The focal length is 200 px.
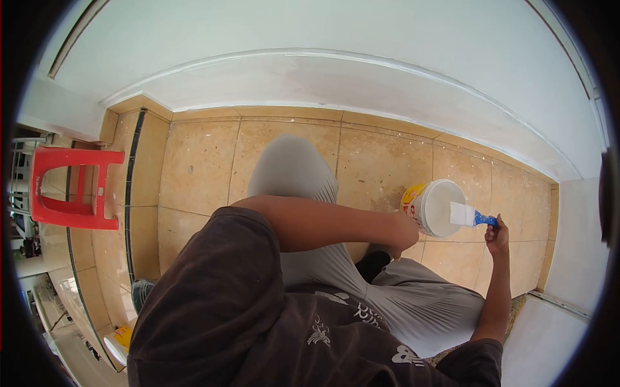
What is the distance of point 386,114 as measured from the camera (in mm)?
600

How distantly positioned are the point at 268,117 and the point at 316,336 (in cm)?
74.9

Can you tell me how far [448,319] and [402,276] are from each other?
202mm

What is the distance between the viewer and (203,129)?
29.25 inches

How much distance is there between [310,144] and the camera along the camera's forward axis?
1.131ft

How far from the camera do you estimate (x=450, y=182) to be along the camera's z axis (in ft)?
1.731

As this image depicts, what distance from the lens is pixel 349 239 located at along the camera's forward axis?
11.81 inches

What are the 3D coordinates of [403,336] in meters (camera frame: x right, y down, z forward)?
(0.197, 0.297, 0.312)

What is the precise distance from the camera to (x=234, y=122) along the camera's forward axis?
2.405 ft

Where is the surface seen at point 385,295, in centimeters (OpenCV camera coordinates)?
(16.4, 21.6, 37.8)

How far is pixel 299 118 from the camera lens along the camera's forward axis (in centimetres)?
72.9

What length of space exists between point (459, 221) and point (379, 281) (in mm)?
289

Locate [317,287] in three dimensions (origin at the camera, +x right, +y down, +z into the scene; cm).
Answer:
(1.2, 16.2, 33.4)

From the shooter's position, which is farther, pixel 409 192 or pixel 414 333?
pixel 409 192

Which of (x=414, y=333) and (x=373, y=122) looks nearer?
(x=414, y=333)

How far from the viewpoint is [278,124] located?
0.733m

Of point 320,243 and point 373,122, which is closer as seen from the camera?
point 320,243

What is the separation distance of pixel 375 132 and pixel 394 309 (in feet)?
2.033

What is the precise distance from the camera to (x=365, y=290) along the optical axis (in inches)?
13.87

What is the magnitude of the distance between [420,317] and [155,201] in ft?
3.561

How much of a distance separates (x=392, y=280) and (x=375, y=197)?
1.043 ft
